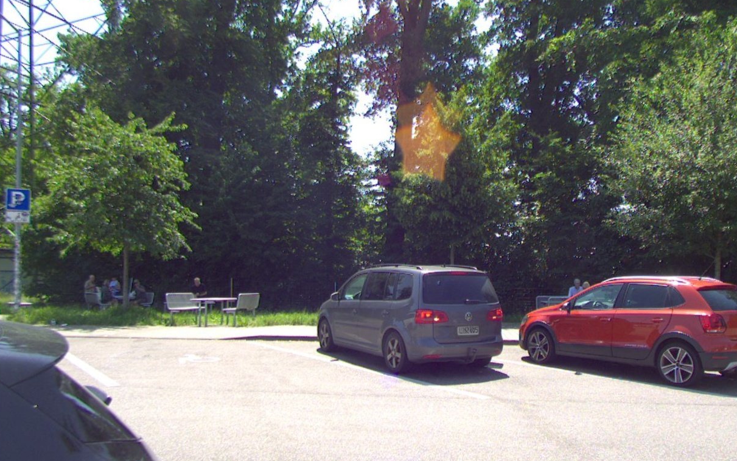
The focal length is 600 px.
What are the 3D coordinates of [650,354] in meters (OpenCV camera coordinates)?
(4.03, 1.70, 8.46)

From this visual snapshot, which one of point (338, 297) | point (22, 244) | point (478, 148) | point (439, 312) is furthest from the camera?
point (22, 244)

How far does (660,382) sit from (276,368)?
556cm

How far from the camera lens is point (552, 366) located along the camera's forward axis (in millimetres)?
9601

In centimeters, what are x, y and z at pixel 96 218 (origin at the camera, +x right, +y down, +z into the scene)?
(-772, -30, 1742)

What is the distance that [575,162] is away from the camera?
25.6 metres

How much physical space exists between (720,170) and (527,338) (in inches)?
385

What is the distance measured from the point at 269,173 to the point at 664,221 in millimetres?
21317

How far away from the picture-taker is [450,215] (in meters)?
17.6

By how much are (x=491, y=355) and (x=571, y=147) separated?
18725 millimetres

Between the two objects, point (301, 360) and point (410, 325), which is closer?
point (410, 325)

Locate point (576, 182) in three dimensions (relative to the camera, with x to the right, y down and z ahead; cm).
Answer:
(835, -185, 2423)

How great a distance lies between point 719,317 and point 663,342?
0.80 meters

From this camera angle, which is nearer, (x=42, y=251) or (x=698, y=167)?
(x=698, y=167)

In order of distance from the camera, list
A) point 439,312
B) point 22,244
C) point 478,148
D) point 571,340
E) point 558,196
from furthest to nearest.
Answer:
point 22,244 > point 558,196 > point 478,148 > point 571,340 > point 439,312

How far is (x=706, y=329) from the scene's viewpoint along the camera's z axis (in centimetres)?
786

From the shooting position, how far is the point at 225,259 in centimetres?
3218

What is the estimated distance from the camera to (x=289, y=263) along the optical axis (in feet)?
95.0

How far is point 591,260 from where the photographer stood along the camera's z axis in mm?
24015

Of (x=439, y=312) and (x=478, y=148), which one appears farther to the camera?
(x=478, y=148)

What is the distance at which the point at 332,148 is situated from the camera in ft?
90.7

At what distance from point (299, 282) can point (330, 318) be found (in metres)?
18.7

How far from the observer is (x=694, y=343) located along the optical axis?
7.96 metres
